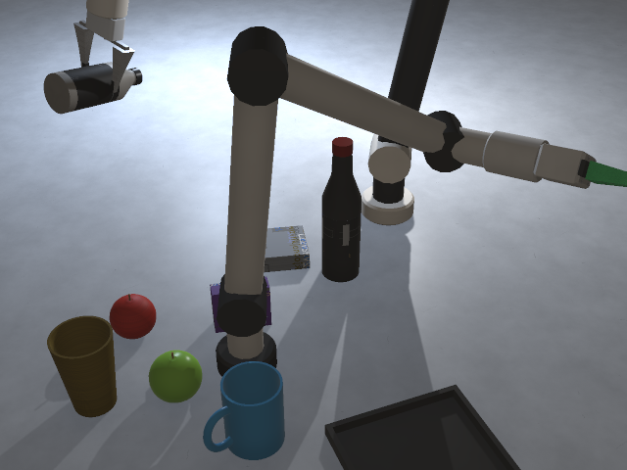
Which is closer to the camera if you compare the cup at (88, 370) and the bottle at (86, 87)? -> the cup
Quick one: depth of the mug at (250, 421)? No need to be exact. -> 34 inches
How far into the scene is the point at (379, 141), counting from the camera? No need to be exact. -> 50 inches
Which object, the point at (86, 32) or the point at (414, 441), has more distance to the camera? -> the point at (86, 32)
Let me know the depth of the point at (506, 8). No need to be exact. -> 91 inches
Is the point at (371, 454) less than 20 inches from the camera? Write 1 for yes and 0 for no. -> 0
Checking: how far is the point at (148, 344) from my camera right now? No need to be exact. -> 42 inches
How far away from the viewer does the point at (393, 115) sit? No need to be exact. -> 37 inches
